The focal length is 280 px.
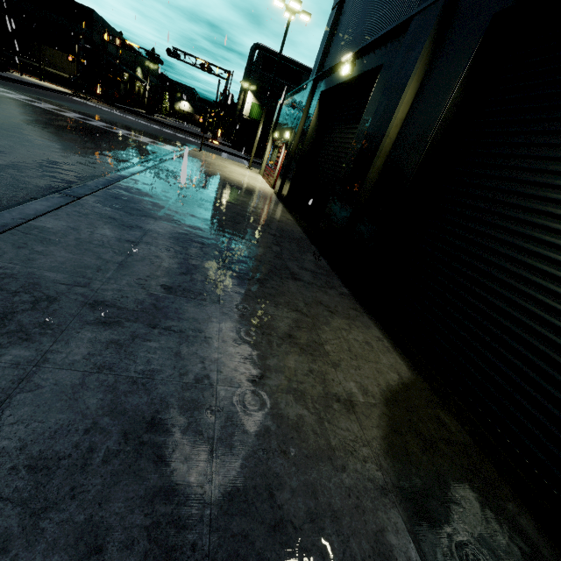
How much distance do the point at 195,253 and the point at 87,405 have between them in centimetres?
292

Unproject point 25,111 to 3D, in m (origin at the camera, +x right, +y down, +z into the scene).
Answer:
(-11.51, -7.63, 12.68)

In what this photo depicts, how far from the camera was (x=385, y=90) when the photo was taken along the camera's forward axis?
18.8ft

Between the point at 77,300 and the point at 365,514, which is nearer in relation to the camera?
the point at 365,514

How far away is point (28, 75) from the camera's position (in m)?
35.2

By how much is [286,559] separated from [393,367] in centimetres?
240

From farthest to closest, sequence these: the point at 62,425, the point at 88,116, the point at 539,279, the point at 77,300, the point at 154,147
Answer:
1. the point at 88,116
2. the point at 154,147
3. the point at 539,279
4. the point at 77,300
5. the point at 62,425

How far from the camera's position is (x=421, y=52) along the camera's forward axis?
486 centimetres

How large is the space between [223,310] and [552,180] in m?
3.88

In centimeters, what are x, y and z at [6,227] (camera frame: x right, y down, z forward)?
(-321, -62, 329)

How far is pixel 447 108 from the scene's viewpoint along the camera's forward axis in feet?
14.1

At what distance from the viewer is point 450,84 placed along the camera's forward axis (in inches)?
169

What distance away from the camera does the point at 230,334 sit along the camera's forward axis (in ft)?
9.64

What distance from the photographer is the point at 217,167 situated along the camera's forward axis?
51.1 ft

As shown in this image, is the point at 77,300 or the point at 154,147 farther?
the point at 154,147

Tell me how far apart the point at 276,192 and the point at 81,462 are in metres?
13.1

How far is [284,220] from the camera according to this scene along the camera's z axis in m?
8.96

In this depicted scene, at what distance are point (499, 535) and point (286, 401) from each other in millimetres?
1711

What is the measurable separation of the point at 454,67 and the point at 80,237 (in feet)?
19.6

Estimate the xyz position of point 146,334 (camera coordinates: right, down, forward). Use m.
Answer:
(-1.21, 0.49, 2.54)

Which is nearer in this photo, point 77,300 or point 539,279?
point 77,300

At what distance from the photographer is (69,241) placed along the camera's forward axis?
3.52 meters

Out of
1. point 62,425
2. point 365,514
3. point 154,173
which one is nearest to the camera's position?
point 62,425
